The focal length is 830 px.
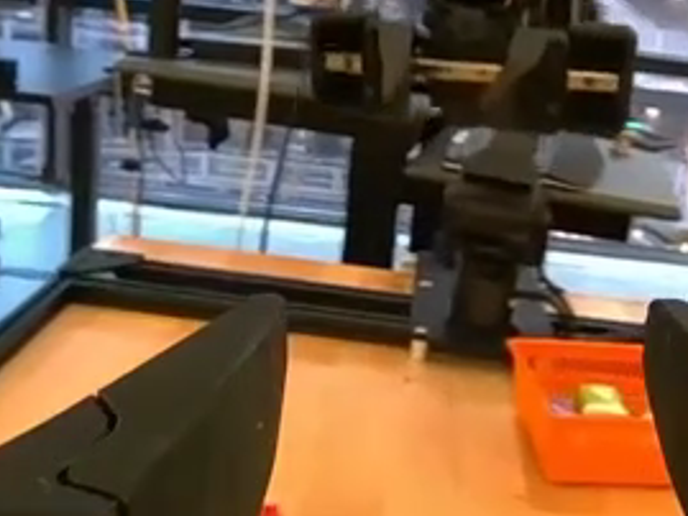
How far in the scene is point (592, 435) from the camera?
0.563m

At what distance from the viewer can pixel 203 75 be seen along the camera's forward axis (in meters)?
1.180

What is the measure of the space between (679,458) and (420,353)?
63.8 centimetres

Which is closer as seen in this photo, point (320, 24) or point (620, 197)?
point (320, 24)

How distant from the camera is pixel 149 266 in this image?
82.1 centimetres

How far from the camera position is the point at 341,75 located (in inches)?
19.90

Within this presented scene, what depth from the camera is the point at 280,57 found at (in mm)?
1225

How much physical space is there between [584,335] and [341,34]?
1.261 ft

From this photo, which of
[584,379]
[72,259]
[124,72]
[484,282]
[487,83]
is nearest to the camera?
[487,83]

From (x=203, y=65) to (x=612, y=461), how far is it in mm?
864

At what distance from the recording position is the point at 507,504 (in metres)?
0.547

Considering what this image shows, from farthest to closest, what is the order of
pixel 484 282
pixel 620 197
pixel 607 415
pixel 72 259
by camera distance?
pixel 620 197 > pixel 72 259 > pixel 484 282 > pixel 607 415

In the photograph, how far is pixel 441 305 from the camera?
78.1cm

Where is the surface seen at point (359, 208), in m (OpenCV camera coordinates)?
(0.023, -0.072, 1.173)

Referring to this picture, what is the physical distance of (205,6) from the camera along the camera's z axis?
345.2 centimetres

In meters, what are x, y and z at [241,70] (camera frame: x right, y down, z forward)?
(-0.148, -0.274, 1.194)

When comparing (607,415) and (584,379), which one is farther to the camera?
(584,379)

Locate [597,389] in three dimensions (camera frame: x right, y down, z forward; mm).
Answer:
(193, 99, 630)

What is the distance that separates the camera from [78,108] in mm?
2382

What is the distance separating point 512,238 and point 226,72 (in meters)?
0.627

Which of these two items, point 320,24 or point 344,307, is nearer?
point 320,24

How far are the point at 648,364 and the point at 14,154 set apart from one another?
3750 mm
